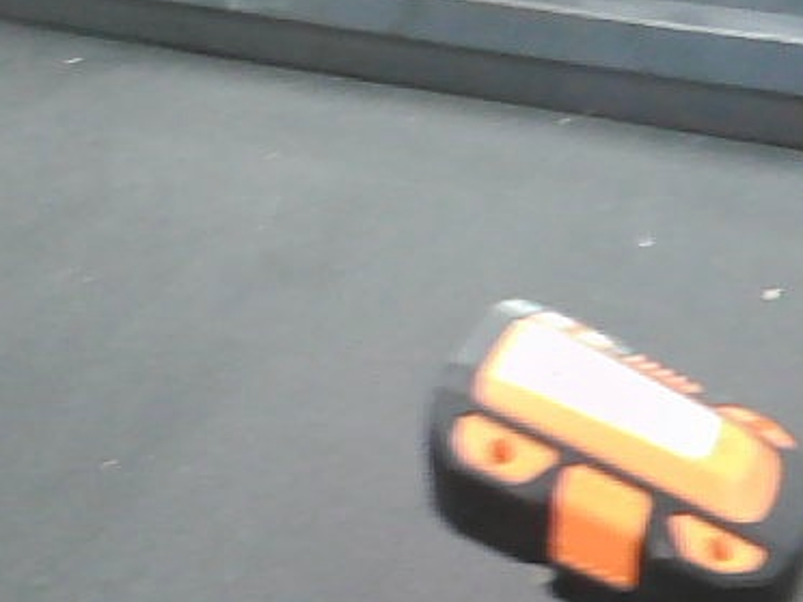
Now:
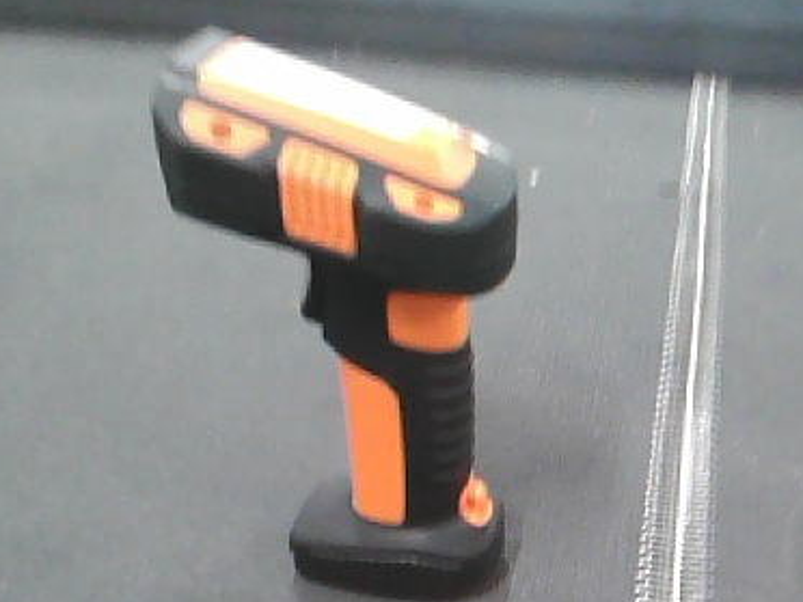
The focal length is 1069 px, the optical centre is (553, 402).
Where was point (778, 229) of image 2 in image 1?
out of view
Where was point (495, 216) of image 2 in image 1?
[791, 560]
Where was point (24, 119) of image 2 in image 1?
[258, 184]
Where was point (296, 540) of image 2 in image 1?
out of view
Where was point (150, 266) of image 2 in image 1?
[371, 381]
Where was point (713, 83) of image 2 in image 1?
out of view
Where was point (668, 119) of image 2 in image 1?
out of view
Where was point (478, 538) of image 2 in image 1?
out of view
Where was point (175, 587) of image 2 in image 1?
out of view
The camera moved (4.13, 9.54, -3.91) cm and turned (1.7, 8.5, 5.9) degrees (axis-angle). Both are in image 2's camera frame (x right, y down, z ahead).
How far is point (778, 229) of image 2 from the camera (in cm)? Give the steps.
Same point in image 1: out of view, so can't triangulate
Depth by eye ≈ 65.8 cm
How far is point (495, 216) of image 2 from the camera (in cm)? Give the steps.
Same point in image 1: (791, 560)
Lens distortion: small
With the camera's turn undone = (791, 560) rotated by (-1.7, -8.5, -5.9) degrees = (646, 572)
Disparity in y = 572 - 216 = 356 px
Pixels from centre = 572 - 402 = 170 px
Depth = (focal length · move down - pixels from centre · move ahead) / disparity = (1069 · 9.54 - 170 · (-3.91)) / 356 = (10198.26 - (-664.7)) / 356 = 10862.96 / 356 = 30.5 cm
